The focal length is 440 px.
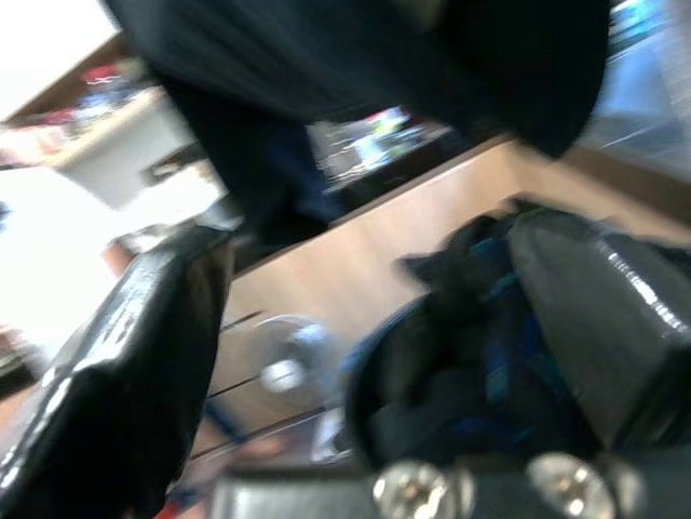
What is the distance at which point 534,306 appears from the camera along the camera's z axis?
9.5cm

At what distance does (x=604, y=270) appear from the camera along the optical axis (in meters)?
0.071

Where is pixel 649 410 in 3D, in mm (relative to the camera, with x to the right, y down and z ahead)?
(45, 24, 65)

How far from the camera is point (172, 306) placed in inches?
2.57

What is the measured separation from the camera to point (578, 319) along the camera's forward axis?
3.05 inches

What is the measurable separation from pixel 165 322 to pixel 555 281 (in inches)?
2.78

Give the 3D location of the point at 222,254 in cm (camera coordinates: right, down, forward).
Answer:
(-2.5, 0.1, 8.9)

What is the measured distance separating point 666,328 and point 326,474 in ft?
0.162

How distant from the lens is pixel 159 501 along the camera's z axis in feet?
0.222

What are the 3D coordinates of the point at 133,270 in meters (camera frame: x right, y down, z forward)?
(-0.034, 0.003, 0.070)

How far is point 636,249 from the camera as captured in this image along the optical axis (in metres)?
0.071

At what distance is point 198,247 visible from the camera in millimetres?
80

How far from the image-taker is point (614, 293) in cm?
6.8

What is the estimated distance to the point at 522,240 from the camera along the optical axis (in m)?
0.098
